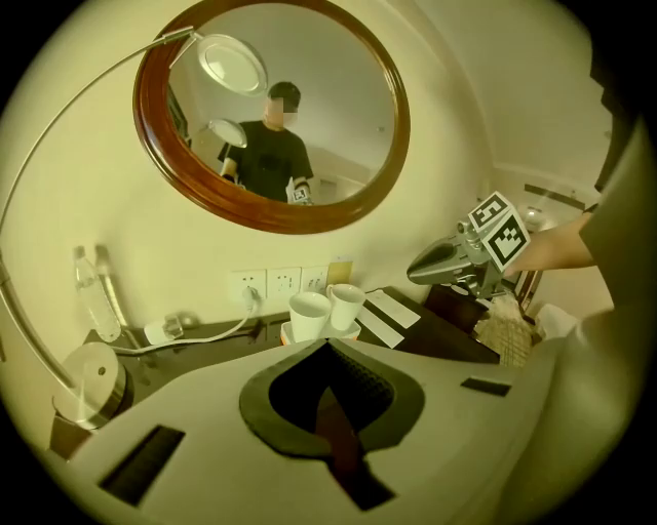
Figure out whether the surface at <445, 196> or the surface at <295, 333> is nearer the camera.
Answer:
the surface at <295, 333>
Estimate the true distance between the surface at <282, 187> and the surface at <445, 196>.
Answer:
~100.2 cm
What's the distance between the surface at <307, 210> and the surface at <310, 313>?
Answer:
~23.8 cm
